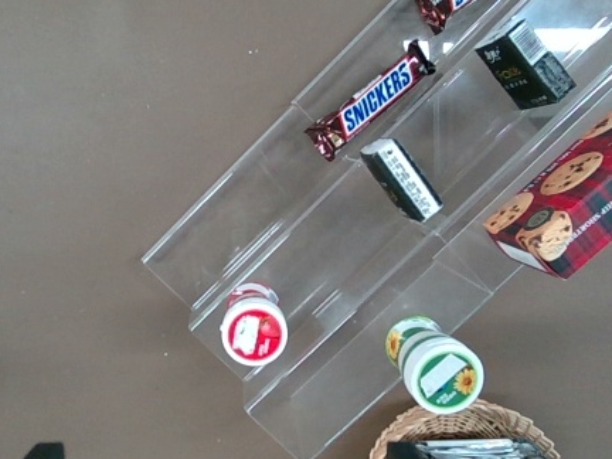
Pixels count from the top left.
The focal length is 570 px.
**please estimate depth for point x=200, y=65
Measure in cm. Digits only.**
56.7

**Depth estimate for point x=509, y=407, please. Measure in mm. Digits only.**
631

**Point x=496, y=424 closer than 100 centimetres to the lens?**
Yes

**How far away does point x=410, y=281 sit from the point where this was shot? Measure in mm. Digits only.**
527

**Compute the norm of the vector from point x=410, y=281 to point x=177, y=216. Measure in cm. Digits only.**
24.5

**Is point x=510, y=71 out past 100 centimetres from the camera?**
No

